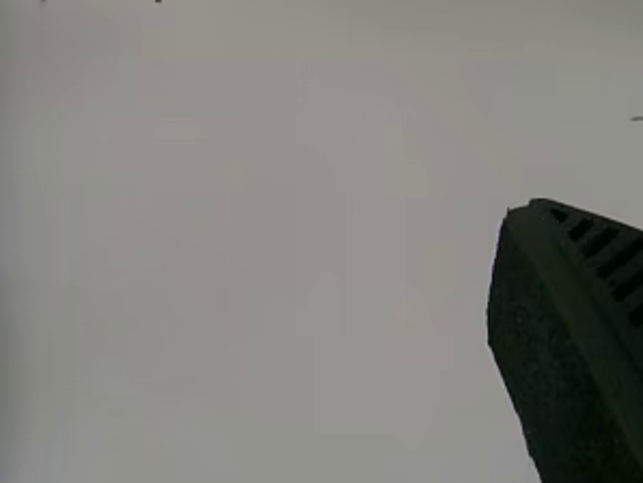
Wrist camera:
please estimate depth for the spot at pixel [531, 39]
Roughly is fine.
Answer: Roughly 43 centimeters.
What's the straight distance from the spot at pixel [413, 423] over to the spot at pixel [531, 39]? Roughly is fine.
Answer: Roughly 20 centimeters.
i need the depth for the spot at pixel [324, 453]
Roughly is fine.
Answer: Roughly 39 centimeters.
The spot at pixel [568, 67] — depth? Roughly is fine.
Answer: Roughly 43 centimeters.
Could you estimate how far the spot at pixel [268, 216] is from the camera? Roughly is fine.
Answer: Roughly 40 centimeters.
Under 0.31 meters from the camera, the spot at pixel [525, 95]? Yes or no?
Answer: No.
